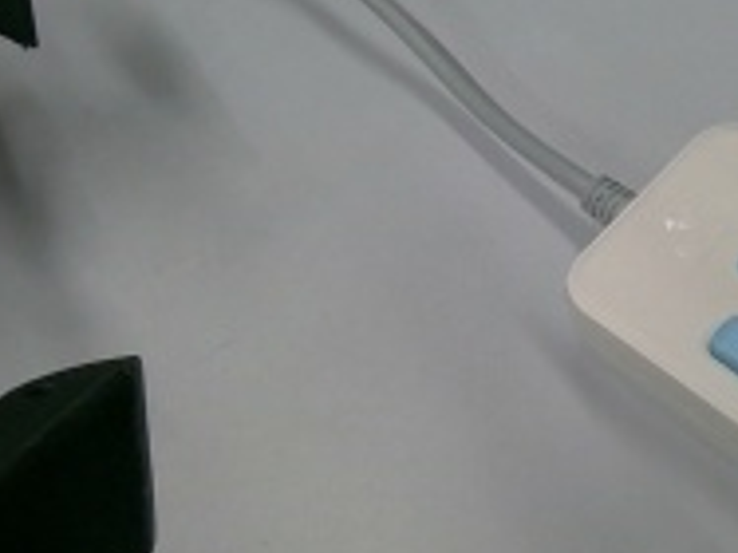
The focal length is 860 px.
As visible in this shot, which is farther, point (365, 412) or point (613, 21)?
point (613, 21)

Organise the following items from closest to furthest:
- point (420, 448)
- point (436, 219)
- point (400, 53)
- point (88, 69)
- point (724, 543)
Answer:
point (724, 543) → point (420, 448) → point (436, 219) → point (400, 53) → point (88, 69)

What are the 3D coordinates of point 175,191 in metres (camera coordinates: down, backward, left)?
(-0.030, -0.318, 0.067)

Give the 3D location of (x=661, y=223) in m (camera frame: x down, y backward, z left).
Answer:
(-0.014, -0.215, -0.075)

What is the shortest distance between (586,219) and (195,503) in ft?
0.466

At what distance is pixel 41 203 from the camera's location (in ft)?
1.107

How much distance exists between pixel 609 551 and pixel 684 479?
0.026m

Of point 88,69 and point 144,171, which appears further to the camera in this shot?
point 88,69

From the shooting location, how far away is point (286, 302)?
27.7cm

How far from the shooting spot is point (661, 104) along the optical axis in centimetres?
26.9

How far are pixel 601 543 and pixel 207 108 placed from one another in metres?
0.218

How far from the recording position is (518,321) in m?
0.246

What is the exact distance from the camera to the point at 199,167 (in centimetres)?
32.1

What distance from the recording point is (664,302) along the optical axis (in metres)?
0.203

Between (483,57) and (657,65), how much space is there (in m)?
0.061

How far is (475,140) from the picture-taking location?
286 mm

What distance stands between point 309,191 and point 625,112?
0.108 meters

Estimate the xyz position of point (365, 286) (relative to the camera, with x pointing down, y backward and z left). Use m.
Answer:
(0.003, -0.270, 0.000)

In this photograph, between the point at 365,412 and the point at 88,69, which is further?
the point at 88,69

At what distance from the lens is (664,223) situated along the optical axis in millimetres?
214

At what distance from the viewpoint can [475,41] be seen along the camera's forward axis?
0.310 m

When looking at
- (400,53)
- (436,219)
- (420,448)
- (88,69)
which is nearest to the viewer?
(420,448)
